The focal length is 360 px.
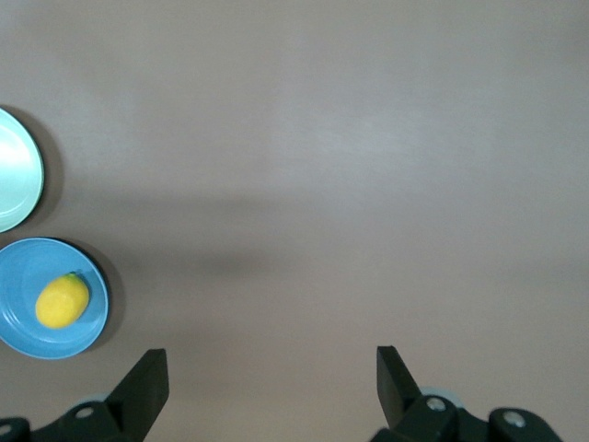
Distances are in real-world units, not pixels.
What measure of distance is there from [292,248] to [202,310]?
17.7 cm

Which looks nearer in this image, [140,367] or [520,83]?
[140,367]

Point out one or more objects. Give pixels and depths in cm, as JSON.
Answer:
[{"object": "lemon", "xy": [62, 301], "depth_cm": 51.3}]

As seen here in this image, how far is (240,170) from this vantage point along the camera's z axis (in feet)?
1.761

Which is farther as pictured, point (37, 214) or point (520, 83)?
point (37, 214)

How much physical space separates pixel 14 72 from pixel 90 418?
2.031ft

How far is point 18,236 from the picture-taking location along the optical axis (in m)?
0.559

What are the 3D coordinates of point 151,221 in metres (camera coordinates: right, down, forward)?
(-0.226, -0.002, 0.552)

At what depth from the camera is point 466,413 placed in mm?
104

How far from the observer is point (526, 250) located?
21.48 inches

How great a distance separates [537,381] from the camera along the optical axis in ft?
1.895

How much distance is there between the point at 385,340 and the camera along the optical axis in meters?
0.572

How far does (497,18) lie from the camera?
0.497 metres

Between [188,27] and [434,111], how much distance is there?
37.7 centimetres

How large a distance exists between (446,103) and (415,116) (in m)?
0.048

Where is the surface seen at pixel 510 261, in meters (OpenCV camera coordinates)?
(0.331, 0.060, 0.549)

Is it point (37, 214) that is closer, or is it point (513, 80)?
point (513, 80)

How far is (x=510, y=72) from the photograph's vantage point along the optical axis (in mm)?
507
